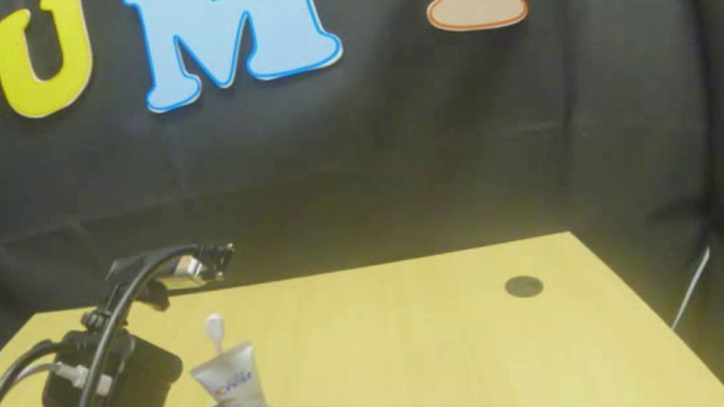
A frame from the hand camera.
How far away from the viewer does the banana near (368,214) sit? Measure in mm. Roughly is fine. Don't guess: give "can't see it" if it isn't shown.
can't see it
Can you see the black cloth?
yes
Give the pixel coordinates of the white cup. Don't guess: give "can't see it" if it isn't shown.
can't see it
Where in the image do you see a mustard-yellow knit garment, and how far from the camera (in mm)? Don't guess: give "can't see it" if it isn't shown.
can't see it
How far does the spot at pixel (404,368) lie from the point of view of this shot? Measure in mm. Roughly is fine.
439 millimetres
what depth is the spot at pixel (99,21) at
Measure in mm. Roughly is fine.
622 millimetres
